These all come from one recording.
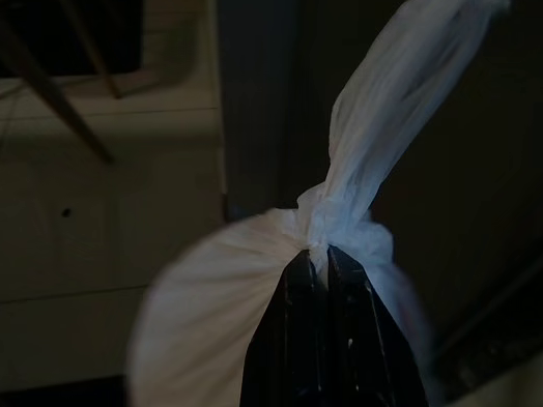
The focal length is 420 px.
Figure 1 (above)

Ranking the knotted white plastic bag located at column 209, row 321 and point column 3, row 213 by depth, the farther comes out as point column 3, row 213.
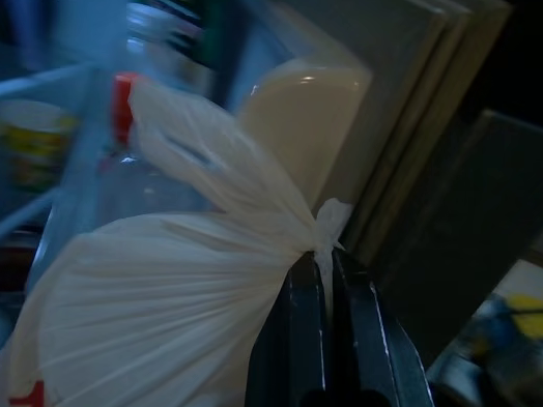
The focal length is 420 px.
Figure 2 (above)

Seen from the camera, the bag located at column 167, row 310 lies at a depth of 11 centimeters.
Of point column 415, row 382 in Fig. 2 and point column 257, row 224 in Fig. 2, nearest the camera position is point column 415, row 382 in Fig. 2.
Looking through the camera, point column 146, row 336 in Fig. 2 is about 11 centimeters away.
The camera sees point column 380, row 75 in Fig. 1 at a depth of 10 centimeters.
